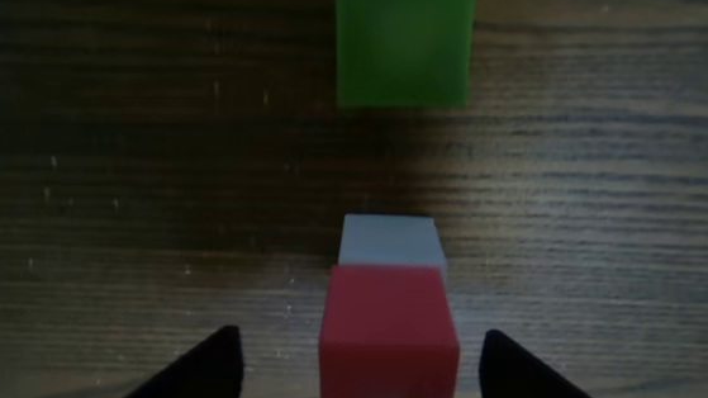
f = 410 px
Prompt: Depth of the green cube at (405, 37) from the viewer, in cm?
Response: around 7.7 cm

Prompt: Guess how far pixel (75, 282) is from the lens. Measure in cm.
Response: around 13.1 cm

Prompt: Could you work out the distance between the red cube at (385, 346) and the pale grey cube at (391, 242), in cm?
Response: around 3.7 cm

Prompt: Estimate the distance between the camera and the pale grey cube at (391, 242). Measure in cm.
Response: around 10.6 cm

